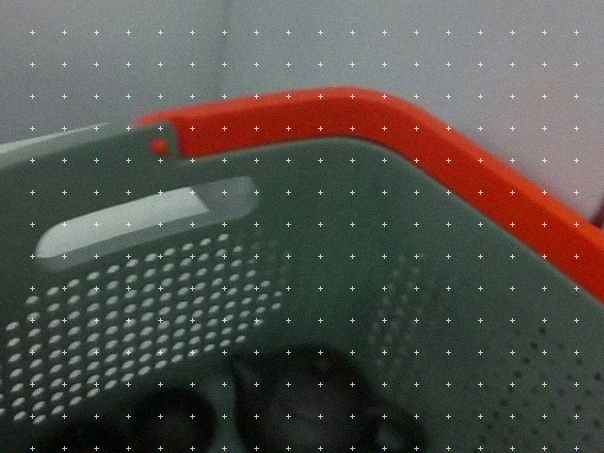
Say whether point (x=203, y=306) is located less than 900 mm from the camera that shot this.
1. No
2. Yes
2
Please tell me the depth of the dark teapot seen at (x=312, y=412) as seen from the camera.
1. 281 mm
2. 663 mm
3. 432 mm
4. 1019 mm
3
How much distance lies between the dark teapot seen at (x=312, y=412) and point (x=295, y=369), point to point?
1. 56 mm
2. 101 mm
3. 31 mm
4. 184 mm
3
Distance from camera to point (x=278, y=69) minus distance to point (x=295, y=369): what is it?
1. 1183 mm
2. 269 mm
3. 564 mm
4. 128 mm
2
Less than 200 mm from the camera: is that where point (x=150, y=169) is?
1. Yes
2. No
2
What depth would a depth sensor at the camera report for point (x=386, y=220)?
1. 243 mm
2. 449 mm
2
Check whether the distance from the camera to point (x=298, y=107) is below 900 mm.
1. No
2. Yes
2
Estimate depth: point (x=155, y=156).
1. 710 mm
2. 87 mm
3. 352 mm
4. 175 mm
3
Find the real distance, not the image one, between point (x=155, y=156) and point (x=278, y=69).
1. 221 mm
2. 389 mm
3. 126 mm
2
